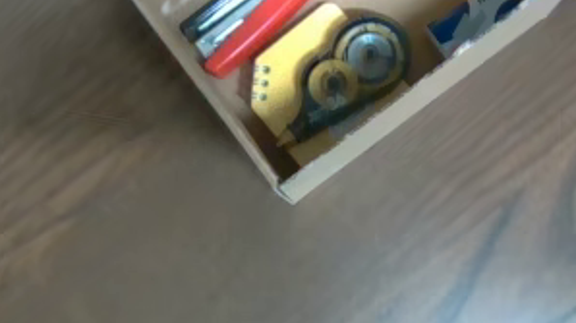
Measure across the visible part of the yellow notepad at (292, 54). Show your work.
Real span ~ 7.7 cm
Edges: (261, 118), (317, 6)
Apparent span = sqrt((317 - 261)**2 + (118 - 6)**2) = 125 px
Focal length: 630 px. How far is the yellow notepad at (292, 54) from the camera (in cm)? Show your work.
Depth = focal length * real span / apparent span = 630 * 7.7 / 125 = 38.8 cm
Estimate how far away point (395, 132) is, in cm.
38.5
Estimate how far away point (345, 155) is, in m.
0.31
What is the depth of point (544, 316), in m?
0.36
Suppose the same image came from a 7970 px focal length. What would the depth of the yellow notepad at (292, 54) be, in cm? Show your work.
Depth = focal length * real span / apparent span = 7970 * 7.7 / 125 = 491.0 cm
